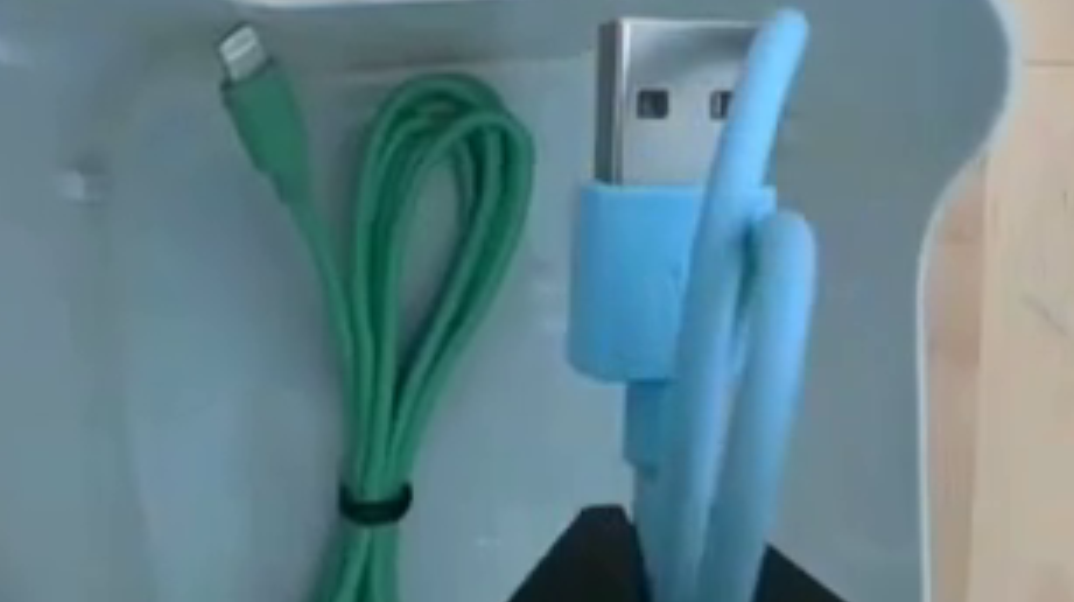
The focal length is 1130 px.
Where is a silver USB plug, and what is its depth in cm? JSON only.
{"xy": [669, 61], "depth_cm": 9.0}
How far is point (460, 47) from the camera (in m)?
0.194
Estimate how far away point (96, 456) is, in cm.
19.8
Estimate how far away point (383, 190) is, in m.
0.199
